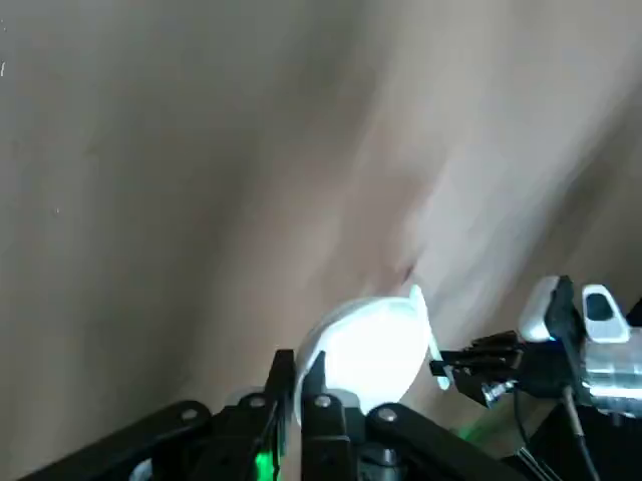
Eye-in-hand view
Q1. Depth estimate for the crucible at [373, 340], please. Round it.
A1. Estimated at 15 cm.

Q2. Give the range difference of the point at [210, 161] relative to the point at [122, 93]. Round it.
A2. Around 5 cm deeper.

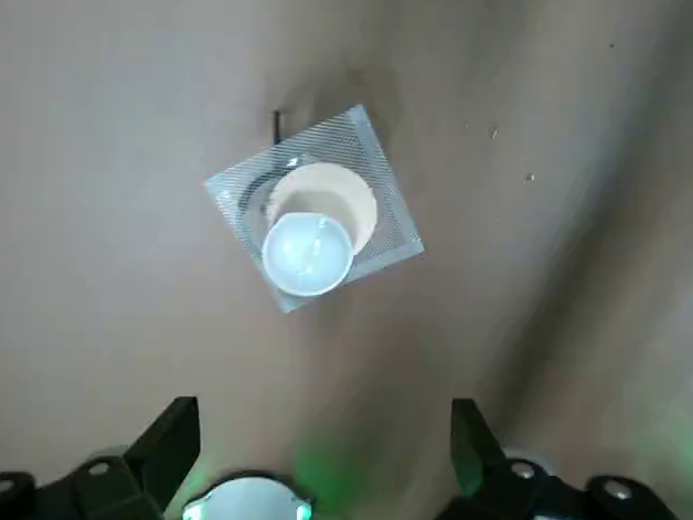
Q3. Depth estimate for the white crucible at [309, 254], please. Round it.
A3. Estimated at 32 cm.

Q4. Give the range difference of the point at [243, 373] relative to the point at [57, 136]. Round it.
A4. Around 14 cm deeper.

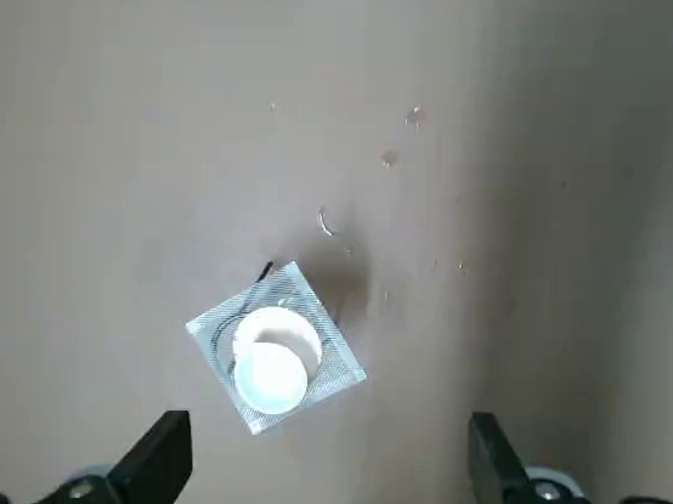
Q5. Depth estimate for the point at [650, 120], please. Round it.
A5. Estimated at 48 cm.

